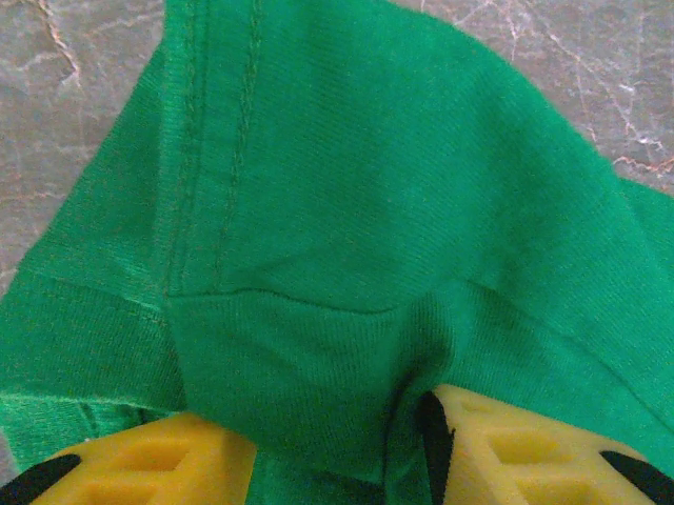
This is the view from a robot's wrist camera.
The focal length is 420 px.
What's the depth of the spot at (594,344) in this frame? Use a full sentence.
In camera coordinates, the spot at (594,344) has a depth of 10.1 centimeters.

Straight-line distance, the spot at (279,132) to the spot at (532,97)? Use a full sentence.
The real-world distance between the spot at (279,132) and the spot at (532,97) is approximately 5.4 centimeters.

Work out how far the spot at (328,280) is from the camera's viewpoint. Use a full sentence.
The camera is separated from the spot at (328,280) by 8.5 centimeters.

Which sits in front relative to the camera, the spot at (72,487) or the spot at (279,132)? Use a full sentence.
Between the spot at (279,132) and the spot at (72,487), the nearer to the camera turns out to be the spot at (72,487).

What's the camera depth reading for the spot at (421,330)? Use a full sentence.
The distance from the camera to the spot at (421,330) is 9.0 centimeters.

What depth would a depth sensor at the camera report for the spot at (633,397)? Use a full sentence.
The image puts the spot at (633,397) at a depth of 10.8 centimeters.

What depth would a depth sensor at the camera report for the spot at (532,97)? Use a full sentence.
The distance from the camera to the spot at (532,97) is 8.8 centimeters.

